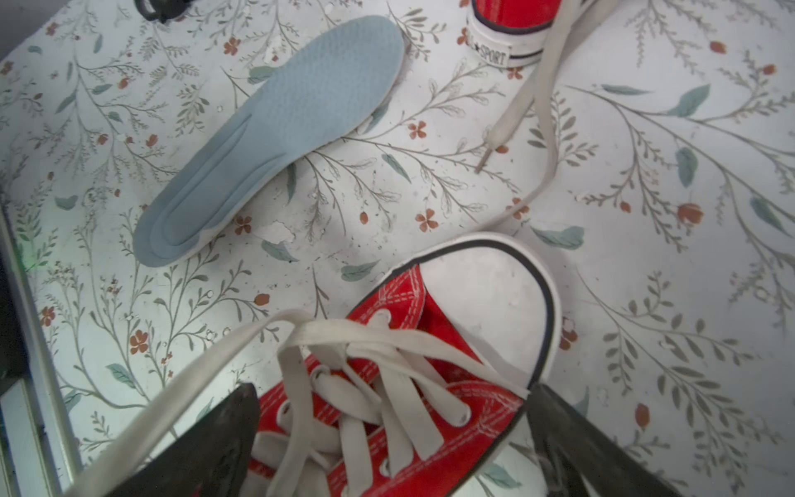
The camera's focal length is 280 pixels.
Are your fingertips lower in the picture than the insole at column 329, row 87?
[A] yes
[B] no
A
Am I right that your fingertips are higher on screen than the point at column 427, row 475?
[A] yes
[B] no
A
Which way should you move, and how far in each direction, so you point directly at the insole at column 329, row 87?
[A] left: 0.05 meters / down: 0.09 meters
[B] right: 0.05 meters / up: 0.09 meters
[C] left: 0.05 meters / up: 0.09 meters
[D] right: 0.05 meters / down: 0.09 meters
C
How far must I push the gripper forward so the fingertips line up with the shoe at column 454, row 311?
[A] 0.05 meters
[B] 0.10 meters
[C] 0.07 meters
C
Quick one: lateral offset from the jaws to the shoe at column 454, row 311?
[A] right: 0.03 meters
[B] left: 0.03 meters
A
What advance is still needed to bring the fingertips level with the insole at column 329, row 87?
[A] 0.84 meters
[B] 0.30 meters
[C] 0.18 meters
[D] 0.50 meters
C
